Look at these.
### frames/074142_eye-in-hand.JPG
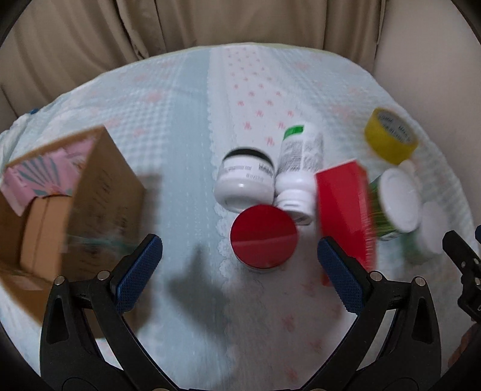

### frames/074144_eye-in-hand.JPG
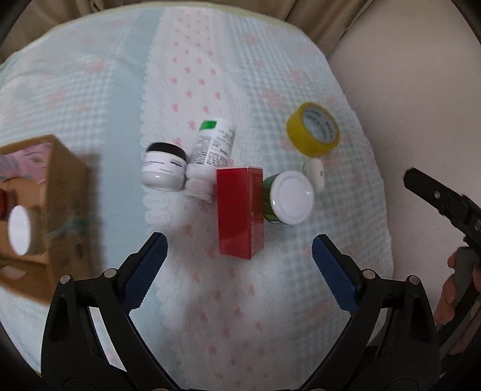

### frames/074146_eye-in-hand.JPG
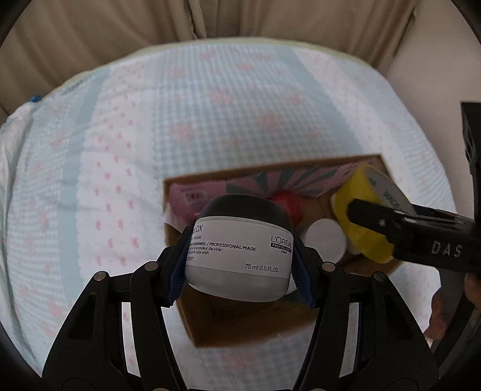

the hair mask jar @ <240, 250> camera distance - 0.080 metres
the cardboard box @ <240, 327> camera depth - 0.163 metres
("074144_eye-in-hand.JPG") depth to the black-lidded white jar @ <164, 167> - 0.191 metres
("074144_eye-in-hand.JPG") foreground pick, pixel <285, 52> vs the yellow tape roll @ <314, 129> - the yellow tape roll @ <314, 129>
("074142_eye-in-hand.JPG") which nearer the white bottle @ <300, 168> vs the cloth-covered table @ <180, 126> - the white bottle
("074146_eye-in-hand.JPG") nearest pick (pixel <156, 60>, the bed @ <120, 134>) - the bed @ <120, 134>
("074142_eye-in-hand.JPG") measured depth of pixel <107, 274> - 0.063 metres
